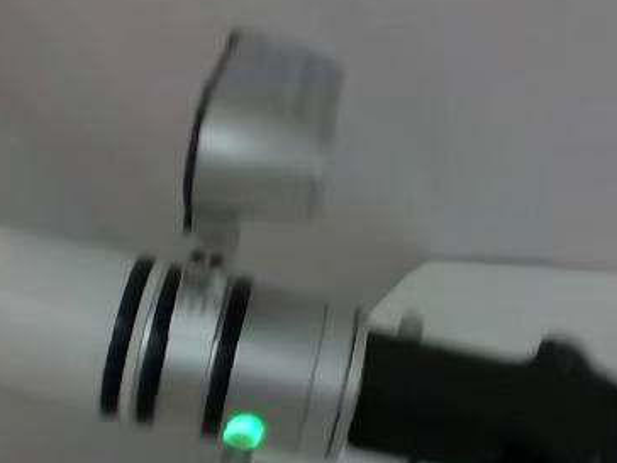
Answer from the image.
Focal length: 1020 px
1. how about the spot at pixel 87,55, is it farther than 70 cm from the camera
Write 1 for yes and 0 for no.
1
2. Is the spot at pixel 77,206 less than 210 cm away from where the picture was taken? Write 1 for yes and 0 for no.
1
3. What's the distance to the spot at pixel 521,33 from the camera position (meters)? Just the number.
0.588
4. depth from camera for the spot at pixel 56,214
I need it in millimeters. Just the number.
1339
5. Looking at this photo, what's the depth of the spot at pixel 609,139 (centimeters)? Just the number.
60.1
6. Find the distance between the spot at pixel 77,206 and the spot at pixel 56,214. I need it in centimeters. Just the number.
3.9
